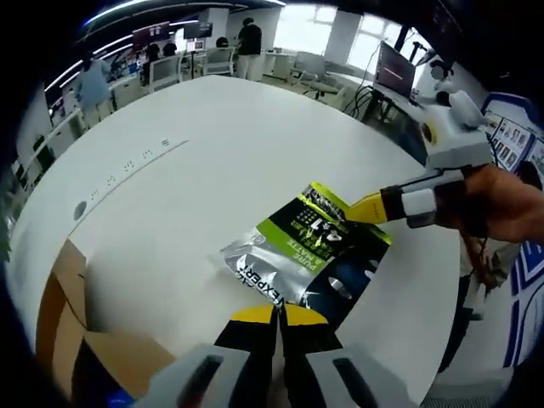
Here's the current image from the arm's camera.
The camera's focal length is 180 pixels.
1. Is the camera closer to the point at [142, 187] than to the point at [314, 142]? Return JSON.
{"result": true}
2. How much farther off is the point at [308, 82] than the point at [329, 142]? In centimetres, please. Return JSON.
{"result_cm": 152.6}
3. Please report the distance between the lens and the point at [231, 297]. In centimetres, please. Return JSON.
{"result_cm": 15.3}
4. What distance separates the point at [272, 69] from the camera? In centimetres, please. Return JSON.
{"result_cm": 298.3}
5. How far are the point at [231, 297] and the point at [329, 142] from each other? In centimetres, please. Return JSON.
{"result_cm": 32.8}
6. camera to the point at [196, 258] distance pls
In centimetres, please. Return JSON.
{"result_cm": 16.7}
